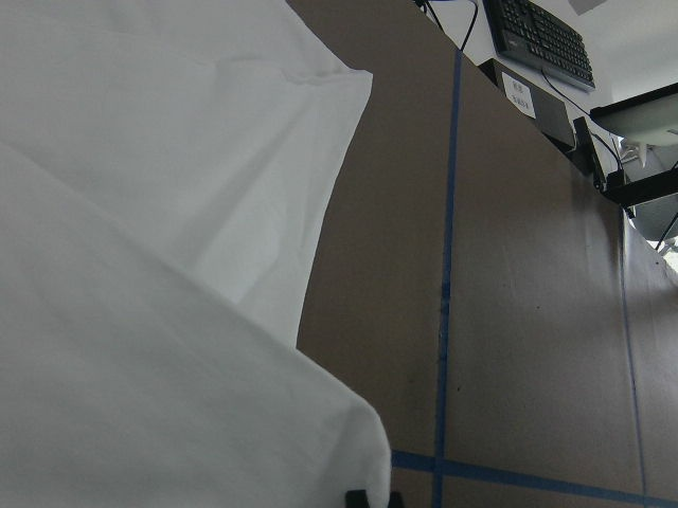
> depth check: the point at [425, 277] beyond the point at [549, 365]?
no
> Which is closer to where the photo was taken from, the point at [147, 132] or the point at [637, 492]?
Measured from the camera, the closer of the point at [147, 132] and the point at [637, 492] is the point at [147, 132].
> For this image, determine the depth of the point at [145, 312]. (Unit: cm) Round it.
Relative to the camera, the point at [145, 312] sits at a depth of 22cm.
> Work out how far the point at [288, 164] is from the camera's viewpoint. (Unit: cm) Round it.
Measured from the camera, the point at [288, 164] is 30cm away.
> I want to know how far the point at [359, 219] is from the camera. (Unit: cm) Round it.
The point at [359, 219] has a depth from the camera of 35cm.
